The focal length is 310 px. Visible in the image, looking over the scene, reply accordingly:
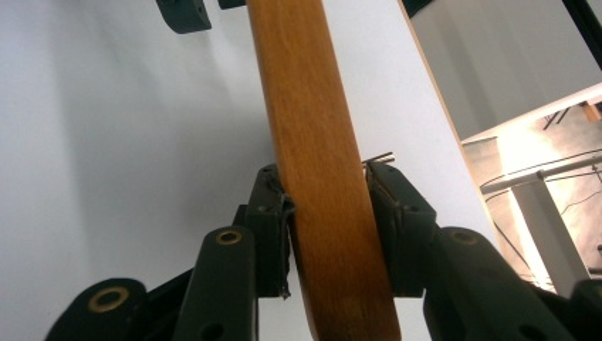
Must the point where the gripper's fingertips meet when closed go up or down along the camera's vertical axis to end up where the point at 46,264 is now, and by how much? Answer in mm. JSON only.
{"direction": "down", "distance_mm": 35}

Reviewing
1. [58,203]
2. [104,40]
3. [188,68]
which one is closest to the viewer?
[58,203]

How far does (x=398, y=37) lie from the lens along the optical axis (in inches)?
16.79

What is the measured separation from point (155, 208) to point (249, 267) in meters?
0.135

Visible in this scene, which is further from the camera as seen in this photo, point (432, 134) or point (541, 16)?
point (541, 16)

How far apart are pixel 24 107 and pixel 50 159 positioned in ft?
0.098

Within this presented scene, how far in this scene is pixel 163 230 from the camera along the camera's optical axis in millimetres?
175

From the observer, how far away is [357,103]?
1.056ft

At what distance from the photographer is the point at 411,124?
1.227 ft

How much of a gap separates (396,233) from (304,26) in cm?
6.6

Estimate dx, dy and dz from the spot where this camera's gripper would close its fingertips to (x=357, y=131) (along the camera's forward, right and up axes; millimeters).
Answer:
(194, 48, 48)

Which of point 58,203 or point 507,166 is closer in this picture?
point 58,203

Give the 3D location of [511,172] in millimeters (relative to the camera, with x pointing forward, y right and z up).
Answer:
(2493, 1729, -10)

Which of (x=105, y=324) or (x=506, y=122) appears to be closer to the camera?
(x=105, y=324)

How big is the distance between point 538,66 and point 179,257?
5.802ft

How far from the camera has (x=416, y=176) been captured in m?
0.345

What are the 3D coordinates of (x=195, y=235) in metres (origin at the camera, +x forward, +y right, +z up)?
(0.185, -0.063, -0.038)

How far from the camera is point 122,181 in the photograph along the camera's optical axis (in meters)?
0.171

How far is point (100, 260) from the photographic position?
15.3 cm

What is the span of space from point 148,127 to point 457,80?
1.821 metres

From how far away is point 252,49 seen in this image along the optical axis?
258 millimetres

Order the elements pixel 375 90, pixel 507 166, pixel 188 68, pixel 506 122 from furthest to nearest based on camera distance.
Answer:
pixel 507 166 > pixel 506 122 > pixel 375 90 > pixel 188 68

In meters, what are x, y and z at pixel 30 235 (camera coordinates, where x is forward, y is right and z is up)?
(0.141, -0.125, -0.030)

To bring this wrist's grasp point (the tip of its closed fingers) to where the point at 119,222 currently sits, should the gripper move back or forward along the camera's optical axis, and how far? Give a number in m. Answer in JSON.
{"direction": "forward", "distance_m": 0.052}

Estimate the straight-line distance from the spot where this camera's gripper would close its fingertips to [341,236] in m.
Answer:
0.031

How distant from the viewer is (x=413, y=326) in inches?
10.19

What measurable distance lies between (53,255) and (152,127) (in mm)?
85
